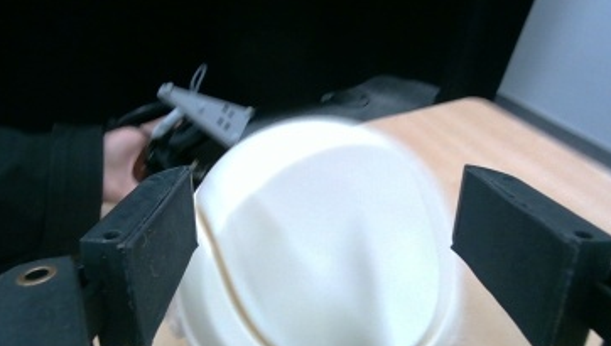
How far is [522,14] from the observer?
1290 mm

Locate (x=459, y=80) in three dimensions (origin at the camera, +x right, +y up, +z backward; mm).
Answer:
(617, 372, -1473)

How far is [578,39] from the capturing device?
4.552 feet

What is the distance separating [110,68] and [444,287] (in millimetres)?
1208

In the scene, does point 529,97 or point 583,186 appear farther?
point 529,97

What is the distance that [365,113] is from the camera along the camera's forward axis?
1625mm

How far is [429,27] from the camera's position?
4.939 ft

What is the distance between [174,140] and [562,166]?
45.8 centimetres

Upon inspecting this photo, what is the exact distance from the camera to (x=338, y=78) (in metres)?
1.588

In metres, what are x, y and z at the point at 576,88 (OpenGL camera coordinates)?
(1.056, 0.330, -1.444)

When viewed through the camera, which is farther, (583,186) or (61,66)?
(61,66)

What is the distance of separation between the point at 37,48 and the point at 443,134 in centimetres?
107.3

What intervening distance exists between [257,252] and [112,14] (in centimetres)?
114.3

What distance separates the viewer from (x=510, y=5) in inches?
50.33

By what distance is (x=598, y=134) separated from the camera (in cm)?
142.7

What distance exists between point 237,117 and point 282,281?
202 mm

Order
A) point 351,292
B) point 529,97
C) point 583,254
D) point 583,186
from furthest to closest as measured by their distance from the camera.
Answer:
point 529,97 → point 583,186 → point 351,292 → point 583,254

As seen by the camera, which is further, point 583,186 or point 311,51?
point 311,51

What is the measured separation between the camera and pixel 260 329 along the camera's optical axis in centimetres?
13.6

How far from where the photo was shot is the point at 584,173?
0.452m

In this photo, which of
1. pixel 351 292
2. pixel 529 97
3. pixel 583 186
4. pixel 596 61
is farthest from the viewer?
pixel 529 97

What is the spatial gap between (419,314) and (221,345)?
78 millimetres

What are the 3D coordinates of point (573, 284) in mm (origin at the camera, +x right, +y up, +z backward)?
(47, -20, -67)
